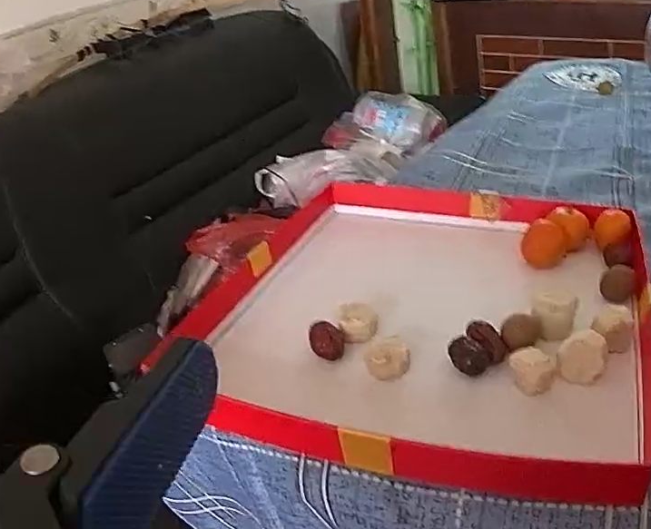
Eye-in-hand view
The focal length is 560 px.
Work out how far the surface at [296, 423] is from the camera's viewpoint.
1. 5.4in
2. 18.7in
3. 10.1in
3
Estimate depth: the red tray @ [429, 457].
1. 9.0in
2. 13.5in
3. 20.4in
1
What's the distance to the surface at [469, 7] from the camera position?
1. 27.3in
2. 38.5in
3. 54.4in
4. 76.7in
3
How far apart are the surface at [634, 6] and the red tray @ [429, 457] in real space, point to point?
1. 96.6in
2. 52.6in
2
how far is the surface at [498, 250] from the surface at [296, 423] in real life
1. 12.5in
2. 8.8in
2
